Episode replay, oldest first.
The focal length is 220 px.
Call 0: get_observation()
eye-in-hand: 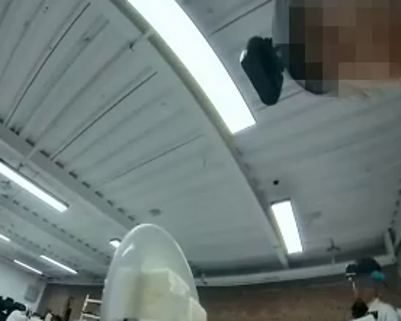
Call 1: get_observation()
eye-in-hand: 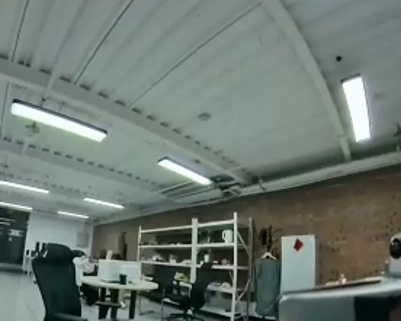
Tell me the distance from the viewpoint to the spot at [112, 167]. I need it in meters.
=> 3.99m.
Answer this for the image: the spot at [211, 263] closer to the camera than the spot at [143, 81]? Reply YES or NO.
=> NO.
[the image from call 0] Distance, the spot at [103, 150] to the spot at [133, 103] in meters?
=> 0.67m.
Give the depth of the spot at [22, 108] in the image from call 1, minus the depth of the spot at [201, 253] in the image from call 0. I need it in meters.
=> -1.95m.
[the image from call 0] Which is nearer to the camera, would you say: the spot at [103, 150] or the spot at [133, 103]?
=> The spot at [133, 103].
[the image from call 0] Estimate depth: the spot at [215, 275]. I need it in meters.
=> 3.94m.
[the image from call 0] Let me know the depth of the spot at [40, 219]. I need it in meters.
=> 3.27m.
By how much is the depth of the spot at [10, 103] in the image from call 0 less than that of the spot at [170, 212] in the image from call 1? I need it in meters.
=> 3.36m.
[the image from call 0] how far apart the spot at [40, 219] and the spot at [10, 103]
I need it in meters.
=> 2.62m.
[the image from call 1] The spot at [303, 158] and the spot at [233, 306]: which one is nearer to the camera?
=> The spot at [233, 306].
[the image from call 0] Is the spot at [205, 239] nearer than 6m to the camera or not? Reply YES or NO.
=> YES.
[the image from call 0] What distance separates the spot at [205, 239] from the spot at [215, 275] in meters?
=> 1.16m.
